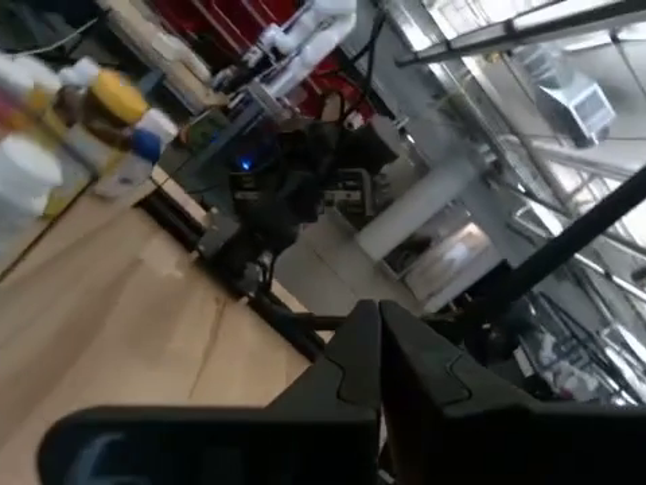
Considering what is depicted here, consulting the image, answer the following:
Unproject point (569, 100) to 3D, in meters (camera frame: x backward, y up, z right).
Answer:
(-3.794, 1.266, 2.203)

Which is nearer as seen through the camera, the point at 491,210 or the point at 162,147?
the point at 162,147

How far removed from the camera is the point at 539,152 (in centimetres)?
481.2

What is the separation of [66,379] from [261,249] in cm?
37.9

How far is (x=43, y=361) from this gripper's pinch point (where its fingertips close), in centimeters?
35.3

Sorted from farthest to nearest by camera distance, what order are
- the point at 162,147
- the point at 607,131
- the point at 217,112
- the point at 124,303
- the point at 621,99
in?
the point at 607,131, the point at 621,99, the point at 217,112, the point at 162,147, the point at 124,303

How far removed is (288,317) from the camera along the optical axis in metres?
0.749

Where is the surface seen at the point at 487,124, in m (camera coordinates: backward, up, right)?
(-4.902, 1.342, 1.880)

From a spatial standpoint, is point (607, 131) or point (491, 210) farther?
point (491, 210)

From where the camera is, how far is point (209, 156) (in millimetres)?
2379

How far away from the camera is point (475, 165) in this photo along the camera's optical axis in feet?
16.437

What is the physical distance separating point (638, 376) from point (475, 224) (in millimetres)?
2363

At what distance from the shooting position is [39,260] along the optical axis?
0.367m

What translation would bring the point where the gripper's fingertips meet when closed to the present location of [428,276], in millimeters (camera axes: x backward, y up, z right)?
(-4975, -384, 1230)

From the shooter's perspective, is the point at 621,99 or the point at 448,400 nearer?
the point at 448,400

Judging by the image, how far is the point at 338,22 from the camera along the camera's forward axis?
219.2 centimetres

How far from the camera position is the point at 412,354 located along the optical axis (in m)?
0.074

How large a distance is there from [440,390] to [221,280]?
26.69 inches

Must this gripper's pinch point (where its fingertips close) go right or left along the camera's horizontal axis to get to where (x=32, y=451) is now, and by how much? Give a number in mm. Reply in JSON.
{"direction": "left", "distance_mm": 213}

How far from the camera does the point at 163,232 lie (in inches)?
26.51

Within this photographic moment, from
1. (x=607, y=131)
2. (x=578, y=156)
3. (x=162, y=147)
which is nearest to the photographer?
(x=162, y=147)

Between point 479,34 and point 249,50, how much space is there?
2.186 m

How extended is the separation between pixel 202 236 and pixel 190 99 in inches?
56.76

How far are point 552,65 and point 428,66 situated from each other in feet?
4.607

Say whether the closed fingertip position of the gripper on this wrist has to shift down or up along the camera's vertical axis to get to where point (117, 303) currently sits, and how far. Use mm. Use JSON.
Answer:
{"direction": "down", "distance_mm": 46}

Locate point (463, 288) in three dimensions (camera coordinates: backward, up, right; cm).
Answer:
(-500.7, -54.1, 163.7)

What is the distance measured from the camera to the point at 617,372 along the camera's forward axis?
4580 millimetres
